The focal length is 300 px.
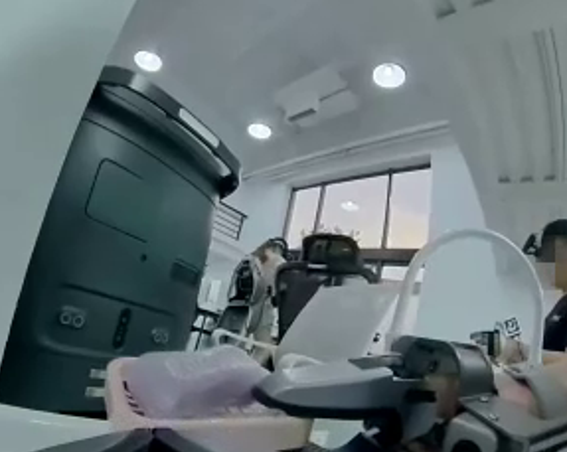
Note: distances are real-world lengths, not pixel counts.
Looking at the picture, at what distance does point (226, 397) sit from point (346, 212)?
7.45 metres

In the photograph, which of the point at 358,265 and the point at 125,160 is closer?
the point at 125,160

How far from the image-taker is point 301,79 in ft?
19.50

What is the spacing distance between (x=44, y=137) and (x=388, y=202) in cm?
689.2

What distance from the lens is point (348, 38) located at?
5131mm

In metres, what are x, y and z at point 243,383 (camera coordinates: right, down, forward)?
(-0.015, 0.080, 0.141)

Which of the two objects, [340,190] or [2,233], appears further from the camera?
[340,190]

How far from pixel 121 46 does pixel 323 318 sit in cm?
623.6

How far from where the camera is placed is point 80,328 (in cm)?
42.3

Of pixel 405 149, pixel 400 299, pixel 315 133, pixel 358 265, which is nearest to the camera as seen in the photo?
pixel 400 299

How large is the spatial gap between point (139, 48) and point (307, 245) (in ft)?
18.51

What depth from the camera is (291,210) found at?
8700 mm

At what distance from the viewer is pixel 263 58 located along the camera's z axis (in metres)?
5.52

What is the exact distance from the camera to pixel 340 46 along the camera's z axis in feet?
17.28

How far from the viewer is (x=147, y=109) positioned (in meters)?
0.55

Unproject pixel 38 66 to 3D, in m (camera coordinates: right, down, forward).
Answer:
(-0.174, -0.141, 0.173)

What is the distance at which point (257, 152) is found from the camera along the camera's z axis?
7.86 m

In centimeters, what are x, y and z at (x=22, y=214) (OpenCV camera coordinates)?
(-17.9, -1.7, 15.8)

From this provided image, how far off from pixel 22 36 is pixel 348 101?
6.70m

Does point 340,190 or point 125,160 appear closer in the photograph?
point 125,160

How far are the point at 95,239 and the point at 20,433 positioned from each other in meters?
0.40

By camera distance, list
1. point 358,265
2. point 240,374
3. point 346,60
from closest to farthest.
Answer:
1. point 240,374
2. point 358,265
3. point 346,60

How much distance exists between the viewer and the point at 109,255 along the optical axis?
1.613 ft
